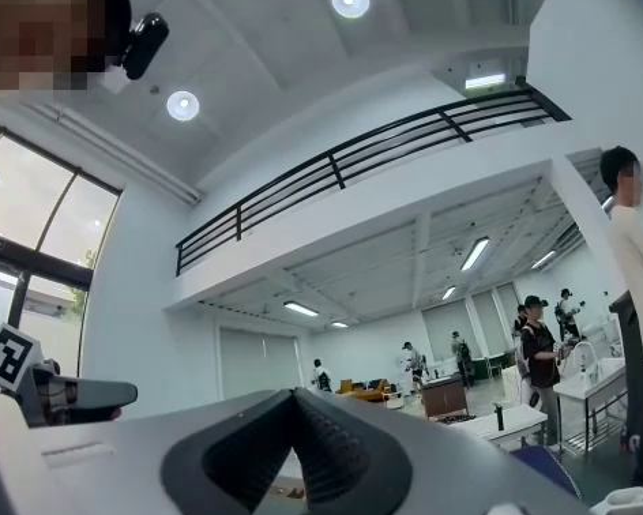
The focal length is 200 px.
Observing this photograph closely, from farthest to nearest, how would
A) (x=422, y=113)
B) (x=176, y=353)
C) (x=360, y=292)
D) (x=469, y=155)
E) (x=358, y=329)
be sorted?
(x=358, y=329)
(x=360, y=292)
(x=176, y=353)
(x=422, y=113)
(x=469, y=155)

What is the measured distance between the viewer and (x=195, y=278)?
100.94 inches

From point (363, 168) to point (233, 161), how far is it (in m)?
2.448

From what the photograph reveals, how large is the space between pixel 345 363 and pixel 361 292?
2932 millimetres

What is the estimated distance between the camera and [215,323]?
348.8 cm

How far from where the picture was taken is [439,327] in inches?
203.66

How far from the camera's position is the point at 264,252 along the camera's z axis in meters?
2.219

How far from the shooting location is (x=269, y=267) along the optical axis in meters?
2.322

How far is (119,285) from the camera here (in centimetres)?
212.0

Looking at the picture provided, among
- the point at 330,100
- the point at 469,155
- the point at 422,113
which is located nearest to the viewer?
the point at 469,155

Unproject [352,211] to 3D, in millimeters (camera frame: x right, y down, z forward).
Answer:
(292, -434, 1966)

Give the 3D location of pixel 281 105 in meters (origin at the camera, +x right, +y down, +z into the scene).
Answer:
(-0.653, -2.806, 3.364)

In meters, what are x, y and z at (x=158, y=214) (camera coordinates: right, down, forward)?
(-3.006, -0.911, 3.177)

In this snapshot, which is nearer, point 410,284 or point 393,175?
point 393,175

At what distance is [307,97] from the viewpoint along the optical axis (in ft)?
10.379

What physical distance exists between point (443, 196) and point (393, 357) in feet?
16.292

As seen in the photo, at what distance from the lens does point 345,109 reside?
298.8cm

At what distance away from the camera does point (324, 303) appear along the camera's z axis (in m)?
4.301

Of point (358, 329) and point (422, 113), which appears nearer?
point (422, 113)

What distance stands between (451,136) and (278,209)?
7.299ft

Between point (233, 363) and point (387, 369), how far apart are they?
4.219m

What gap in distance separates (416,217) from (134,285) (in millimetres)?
3949
